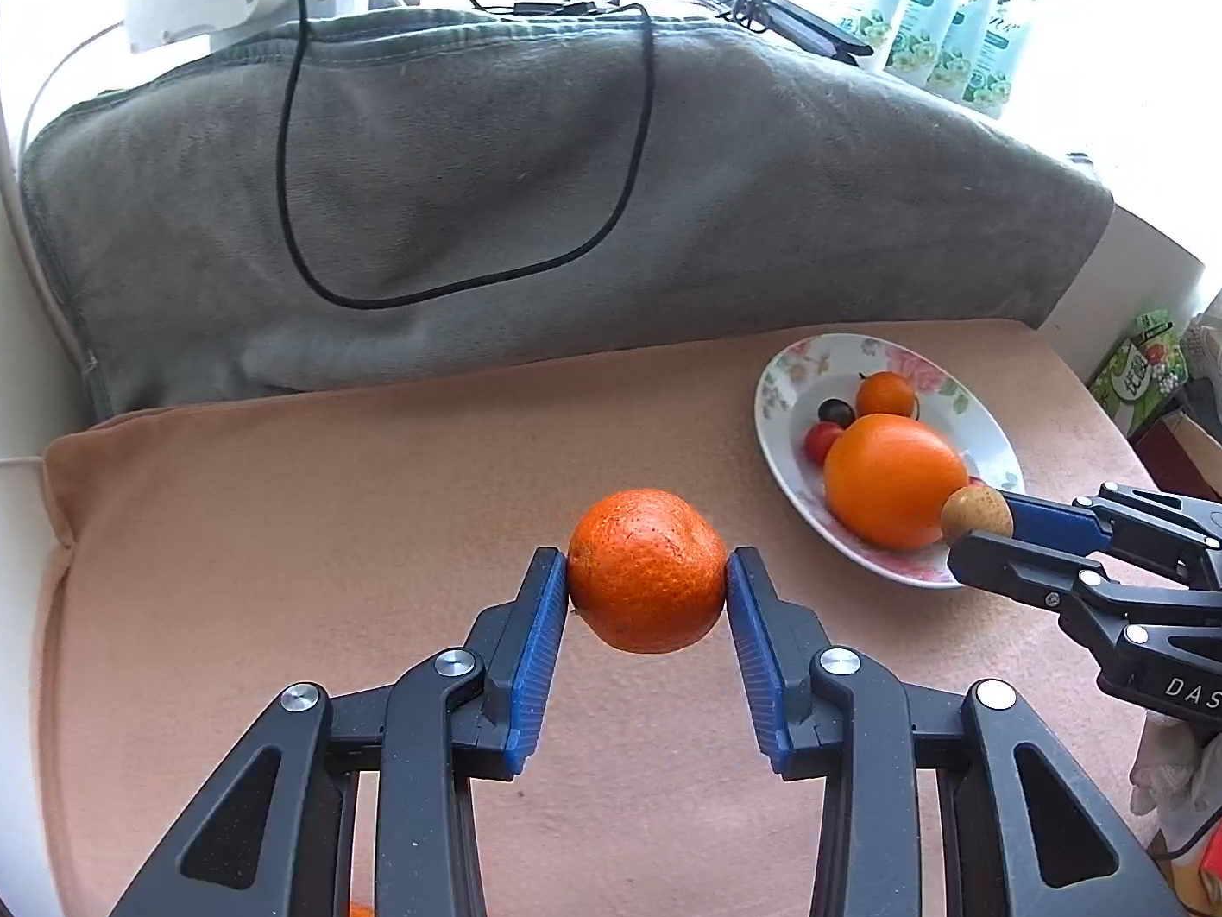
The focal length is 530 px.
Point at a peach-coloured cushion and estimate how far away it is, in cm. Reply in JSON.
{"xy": [311, 542], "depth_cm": 21.1}
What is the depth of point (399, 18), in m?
0.141
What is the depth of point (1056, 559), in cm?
12.3
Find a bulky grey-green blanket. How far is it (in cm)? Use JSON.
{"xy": [503, 196], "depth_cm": 21.6}
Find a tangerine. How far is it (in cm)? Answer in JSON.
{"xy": [645, 570], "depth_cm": 10.9}
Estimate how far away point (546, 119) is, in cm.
19.6
